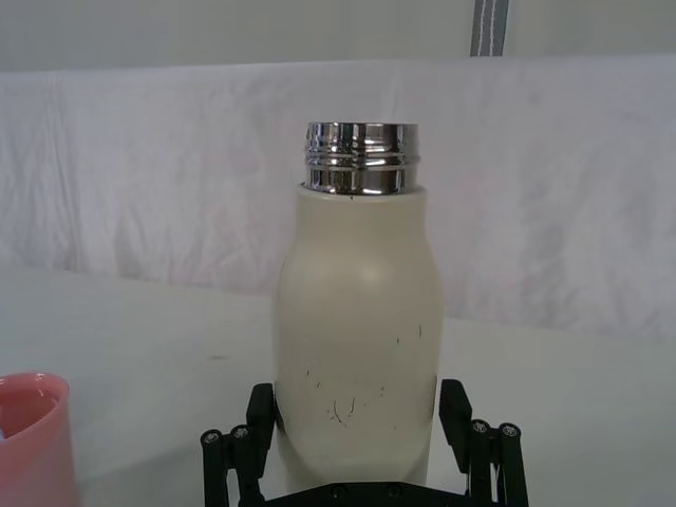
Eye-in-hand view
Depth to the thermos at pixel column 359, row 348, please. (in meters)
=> ~0.136 meters
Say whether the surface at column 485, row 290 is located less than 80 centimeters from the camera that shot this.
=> yep
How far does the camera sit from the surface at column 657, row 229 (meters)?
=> ~0.486 meters
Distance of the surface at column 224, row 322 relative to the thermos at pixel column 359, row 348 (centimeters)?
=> ~40.2 centimeters
